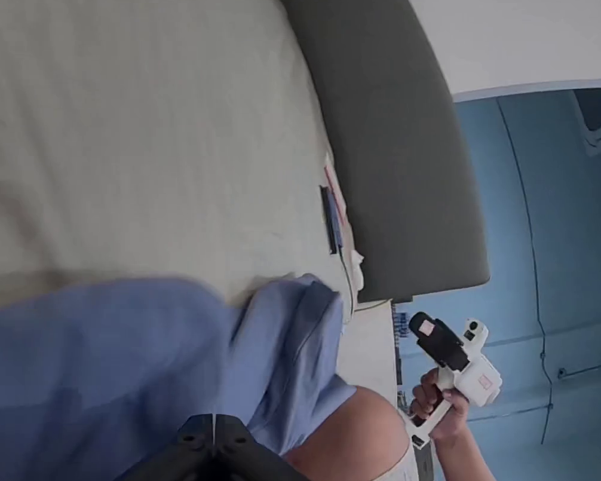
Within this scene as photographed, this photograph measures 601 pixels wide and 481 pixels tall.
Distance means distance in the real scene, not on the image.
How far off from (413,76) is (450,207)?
47.6cm

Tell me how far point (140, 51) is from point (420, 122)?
44.01 inches

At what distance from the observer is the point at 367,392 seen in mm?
436

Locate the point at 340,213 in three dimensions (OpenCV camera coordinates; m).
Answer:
(0.129, -0.085, 1.083)

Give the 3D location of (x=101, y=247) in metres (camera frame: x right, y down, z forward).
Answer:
(-0.087, 0.002, 0.132)

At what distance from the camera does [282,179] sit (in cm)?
46.7

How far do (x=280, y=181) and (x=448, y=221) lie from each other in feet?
2.782

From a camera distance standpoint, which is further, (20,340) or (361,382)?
(361,382)

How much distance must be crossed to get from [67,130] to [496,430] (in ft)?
19.258

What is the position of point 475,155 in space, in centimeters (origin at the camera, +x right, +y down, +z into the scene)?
(265.5, -126.8, 466.4)

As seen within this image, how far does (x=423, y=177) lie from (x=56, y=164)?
1.159 meters

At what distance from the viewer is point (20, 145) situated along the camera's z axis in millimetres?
95

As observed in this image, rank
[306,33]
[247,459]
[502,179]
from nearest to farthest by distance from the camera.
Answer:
[247,459], [306,33], [502,179]

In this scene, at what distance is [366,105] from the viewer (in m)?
1.170

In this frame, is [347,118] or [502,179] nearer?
[347,118]

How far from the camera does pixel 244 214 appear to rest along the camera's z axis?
12.12 inches

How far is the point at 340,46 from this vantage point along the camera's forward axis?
3.904ft

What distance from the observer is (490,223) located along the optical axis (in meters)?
4.571

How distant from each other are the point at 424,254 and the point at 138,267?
110.4 centimetres

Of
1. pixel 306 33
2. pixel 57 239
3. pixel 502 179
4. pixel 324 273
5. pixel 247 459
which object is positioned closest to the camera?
pixel 247 459

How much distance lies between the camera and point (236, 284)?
262 mm

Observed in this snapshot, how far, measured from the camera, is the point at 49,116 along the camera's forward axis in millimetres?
112

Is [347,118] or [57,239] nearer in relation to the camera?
[57,239]
